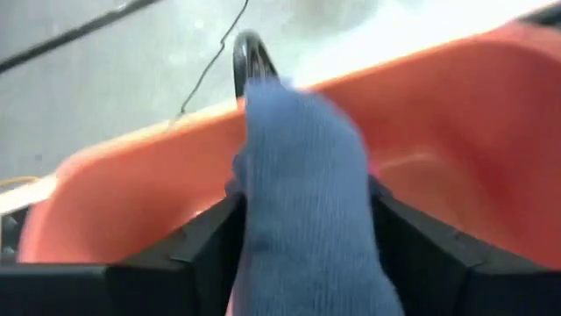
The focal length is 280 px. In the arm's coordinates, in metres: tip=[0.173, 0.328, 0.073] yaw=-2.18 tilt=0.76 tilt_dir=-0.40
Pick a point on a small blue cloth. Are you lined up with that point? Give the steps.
Small blue cloth: pixel (302, 202)
Where the gripper would land if lowered straight down: (308, 210)
Gap right in the image ~ 0.001 m
Gap up in the image ~ -0.004 m
Image right, in the arm's axes = (cos(yaw), sin(yaw)) = (cos(-2.18), sin(-2.18)) = (-0.572, -0.820)
Image up, in the arm's axes = (-sin(yaw), cos(yaw)) = (0.820, -0.572)
Move = gap right * image right + gap up * image up = 0.001 * (-0.572, -0.820) + (-0.004) * (0.820, -0.572) = (-0.004, 0.001) m
New position = tip + move = (0.173, 0.328) + (-0.004, 0.001) = (0.169, 0.329) m
Distance to move = sqrt((-0.004)**2 + 0.001**2) = 0.004 m
Lined up (within 0.02 m)? 0.004 < 0.02, so yes
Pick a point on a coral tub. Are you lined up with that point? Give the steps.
Coral tub: pixel (456, 132)
Where the gripper would land if lowered straight down: (308, 210)
Gap right in the image ~ 0.067 m
Gap up in the image ~ 0.038 m
Image right, in the arm's axes = (cos(yaw), sin(yaw)) = (cos(-2.18), sin(-2.18)) = (-0.572, -0.820)
Image up, in the arm's axes = (-sin(yaw), cos(yaw)) = (0.820, -0.572)
Move = gap right * image right + gap up * image up = 0.067 * (-0.572, -0.820) + 0.038 * (0.820, -0.572) = (-0.007, -0.077) m
New position = tip + move = (0.173, 0.328) + (-0.007, -0.077) = (0.166, 0.251) m
Distance to move = sqrt((-0.007)**2 + (-0.077)**2) = 0.077 m
Lined up (within 0.02 m)? 0.077 >= 0.02, so no
